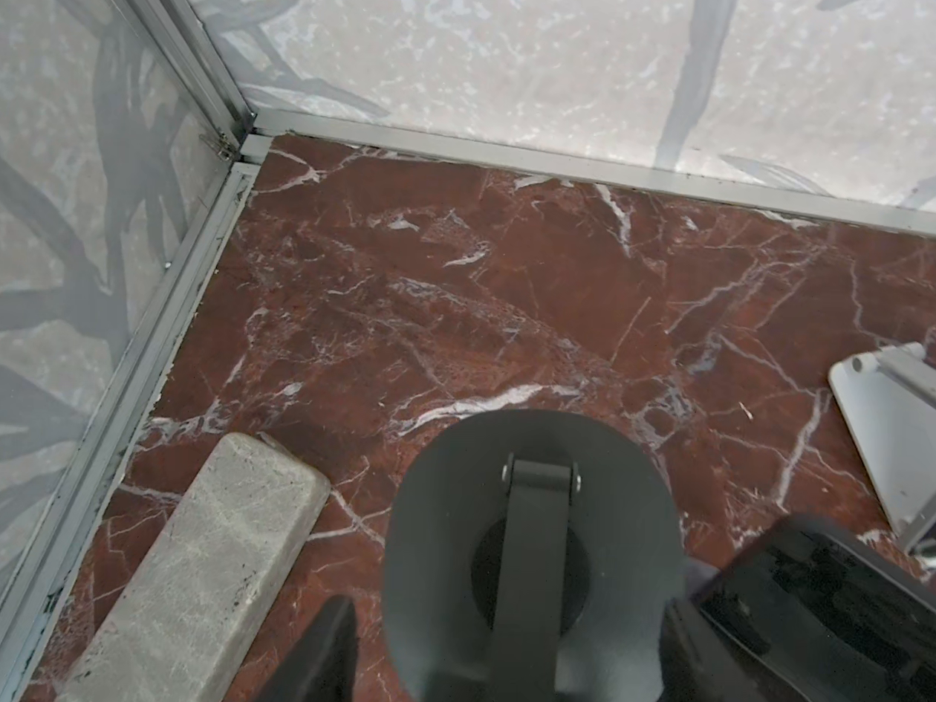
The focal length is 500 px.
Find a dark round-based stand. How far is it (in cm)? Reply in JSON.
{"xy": [533, 527], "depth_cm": 12.6}
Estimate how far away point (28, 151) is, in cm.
31.5
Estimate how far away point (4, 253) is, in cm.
31.0
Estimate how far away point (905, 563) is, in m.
0.302
